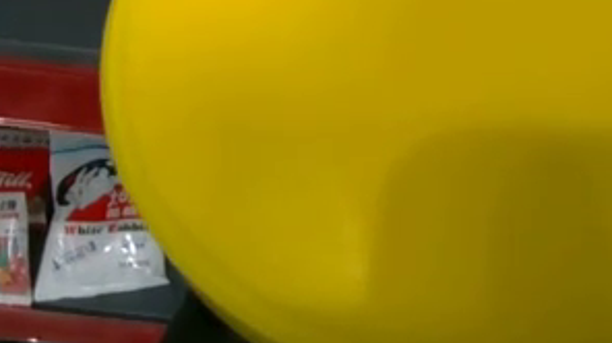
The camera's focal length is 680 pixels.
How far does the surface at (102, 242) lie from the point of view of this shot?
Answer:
75.7 cm
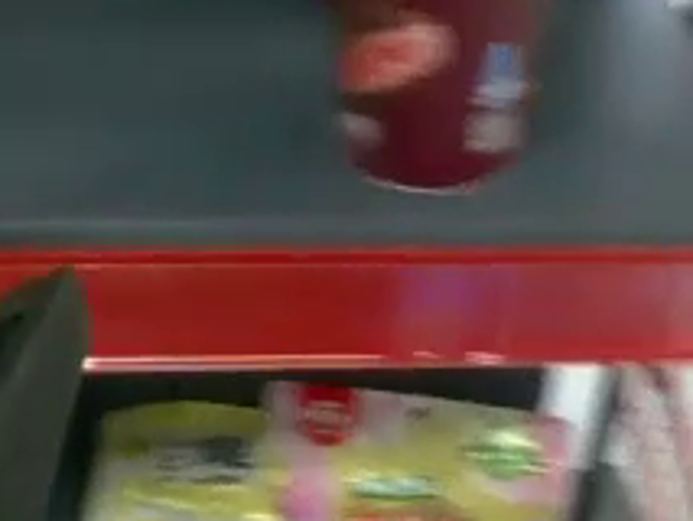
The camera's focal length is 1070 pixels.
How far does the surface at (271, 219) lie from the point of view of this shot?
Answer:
34.7 cm
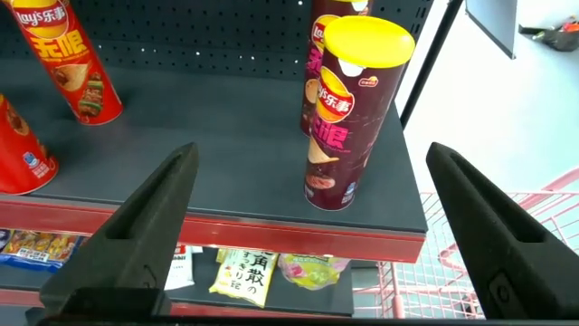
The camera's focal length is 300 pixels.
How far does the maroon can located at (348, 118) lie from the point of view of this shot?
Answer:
24.3 cm
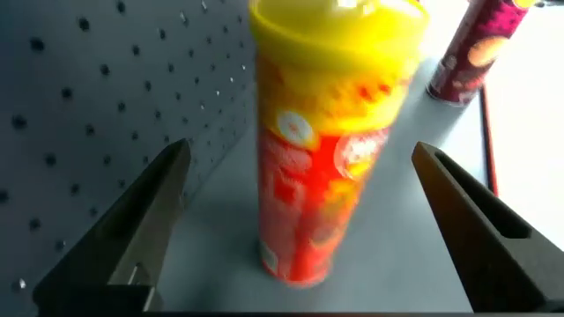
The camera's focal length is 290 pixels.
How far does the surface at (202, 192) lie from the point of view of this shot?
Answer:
31.2 cm
